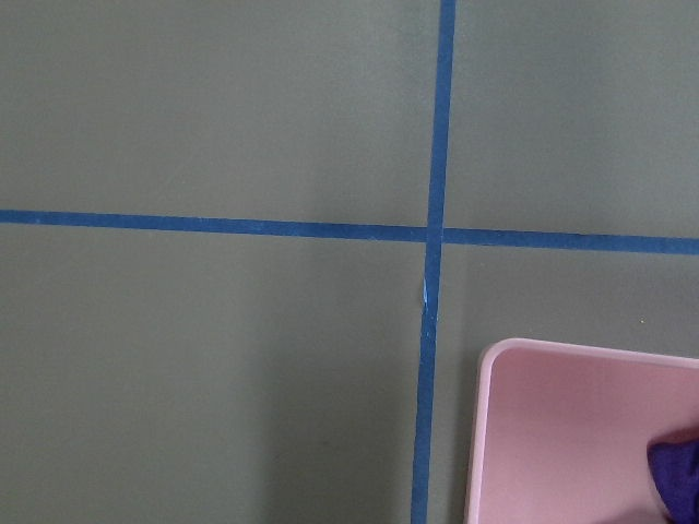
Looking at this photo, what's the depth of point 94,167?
~37.2 centimeters
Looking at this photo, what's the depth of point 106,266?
~36.4 centimeters
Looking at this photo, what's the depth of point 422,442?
~32.2 centimeters
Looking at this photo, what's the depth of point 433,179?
~33.4 centimeters
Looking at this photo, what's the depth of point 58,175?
~37.6 centimeters
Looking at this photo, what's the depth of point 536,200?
~32.3 centimeters
